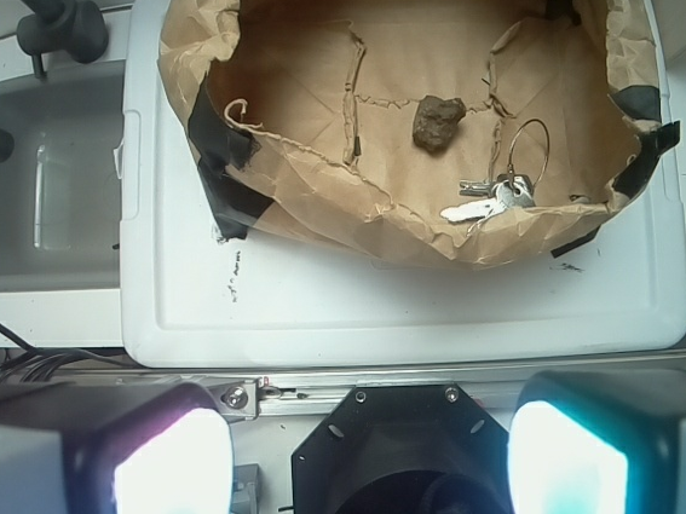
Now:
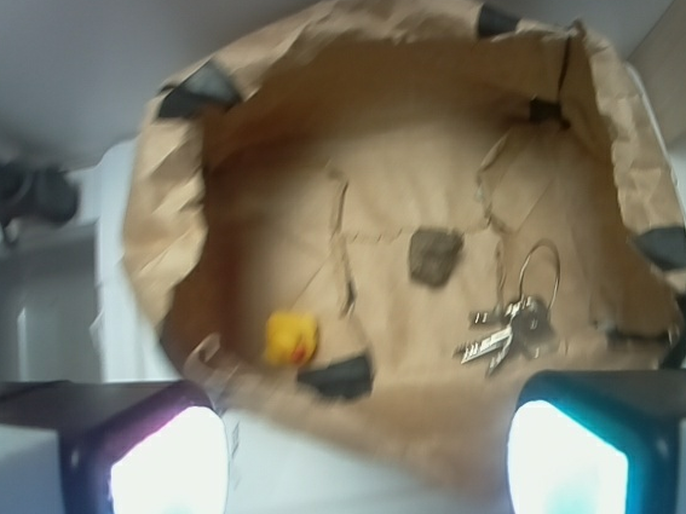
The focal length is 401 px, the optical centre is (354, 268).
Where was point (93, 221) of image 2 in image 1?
[121, 59]
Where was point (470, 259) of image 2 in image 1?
[469, 134]
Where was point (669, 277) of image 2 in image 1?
[637, 122]
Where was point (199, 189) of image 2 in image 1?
[237, 0]
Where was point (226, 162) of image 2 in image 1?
[256, 14]
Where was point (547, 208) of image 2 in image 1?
[547, 99]
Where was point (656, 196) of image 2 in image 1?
[639, 61]
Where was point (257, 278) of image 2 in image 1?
[271, 125]
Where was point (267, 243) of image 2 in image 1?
[285, 94]
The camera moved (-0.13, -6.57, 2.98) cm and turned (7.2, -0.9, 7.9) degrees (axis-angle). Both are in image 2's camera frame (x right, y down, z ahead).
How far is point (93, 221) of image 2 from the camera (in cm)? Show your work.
Match in image 1: (121, 59)
Lens distortion: too large to triangulate
Estimated depth ≈ 29.5 cm
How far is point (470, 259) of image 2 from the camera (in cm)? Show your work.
Match in image 1: (469, 134)
Lens distortion: small
Corrected for the turn = (469, 134) rotated by (-7.2, 0.9, -7.9) degrees = (456, 173)
Disparity in y = 173 - 259 = -86 px
Pixels from centre = 173 - 268 = -95 px
Depth = (focal length · move down - pixels from centre · move ahead) / disparity = (401 · (-6.57) - (-95) · 2.98) / (-86) = (-2634.57 - (-283.1)) / (-86) = -2351.47 / (-86) = 27.3 cm
